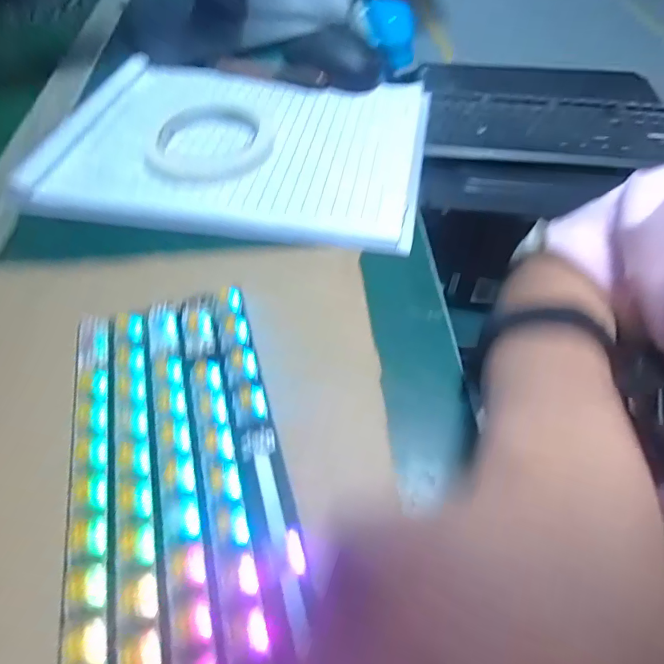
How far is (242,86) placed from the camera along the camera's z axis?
0.43 meters

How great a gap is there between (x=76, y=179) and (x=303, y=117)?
20.3 centimetres

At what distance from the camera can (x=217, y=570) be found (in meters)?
0.17

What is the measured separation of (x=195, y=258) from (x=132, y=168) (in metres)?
0.11

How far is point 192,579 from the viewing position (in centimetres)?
17.2

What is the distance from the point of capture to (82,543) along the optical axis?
17.9cm

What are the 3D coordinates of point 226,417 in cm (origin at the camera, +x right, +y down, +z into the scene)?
(-5.1, 4.1, 21.5)

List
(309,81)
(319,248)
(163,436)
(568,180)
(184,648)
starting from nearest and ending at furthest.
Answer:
(184,648) → (163,436) → (319,248) → (309,81) → (568,180)

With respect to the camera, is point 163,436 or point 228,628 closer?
point 228,628

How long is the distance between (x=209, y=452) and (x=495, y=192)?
1.467 feet

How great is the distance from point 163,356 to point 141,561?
0.10 meters

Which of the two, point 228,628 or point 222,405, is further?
point 222,405

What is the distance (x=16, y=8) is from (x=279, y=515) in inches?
31.53

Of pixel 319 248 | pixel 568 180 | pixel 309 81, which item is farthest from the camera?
pixel 568 180

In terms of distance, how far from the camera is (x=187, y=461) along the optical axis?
20.1 cm

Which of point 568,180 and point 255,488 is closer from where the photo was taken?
point 255,488

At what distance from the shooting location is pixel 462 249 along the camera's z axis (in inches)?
21.61

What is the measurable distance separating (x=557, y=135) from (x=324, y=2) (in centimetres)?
36.4

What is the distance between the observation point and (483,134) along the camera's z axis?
21.35 inches

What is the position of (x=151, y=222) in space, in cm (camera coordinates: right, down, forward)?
(-13.1, -8.0, 32.1)

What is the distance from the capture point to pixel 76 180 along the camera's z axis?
1.105 ft

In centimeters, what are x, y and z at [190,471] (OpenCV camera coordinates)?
(-6.3, 6.3, 19.9)

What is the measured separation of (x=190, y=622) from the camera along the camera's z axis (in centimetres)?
16.4
